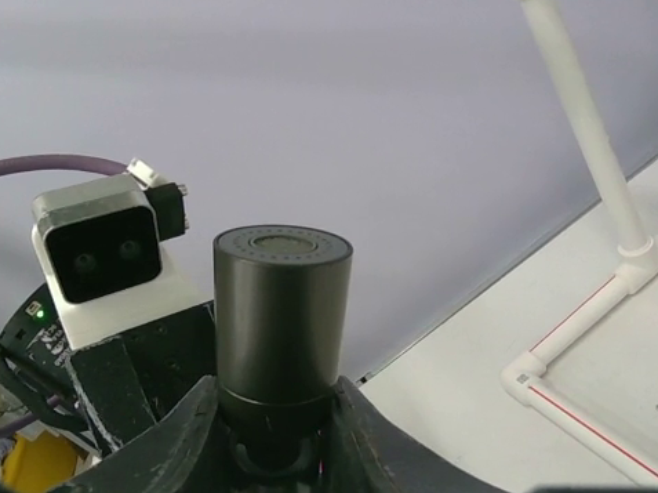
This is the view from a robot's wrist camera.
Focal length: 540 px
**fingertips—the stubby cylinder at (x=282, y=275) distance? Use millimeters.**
56

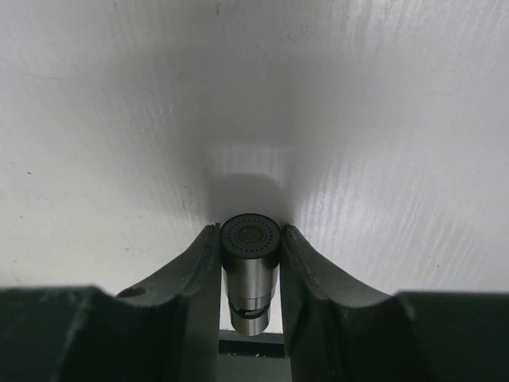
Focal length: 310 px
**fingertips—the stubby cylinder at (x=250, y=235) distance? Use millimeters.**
14

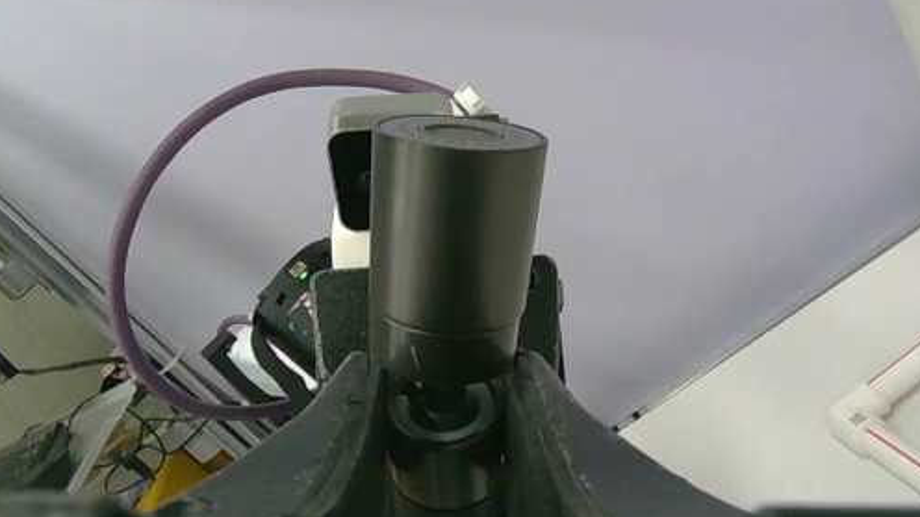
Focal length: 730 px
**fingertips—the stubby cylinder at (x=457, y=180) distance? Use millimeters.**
53

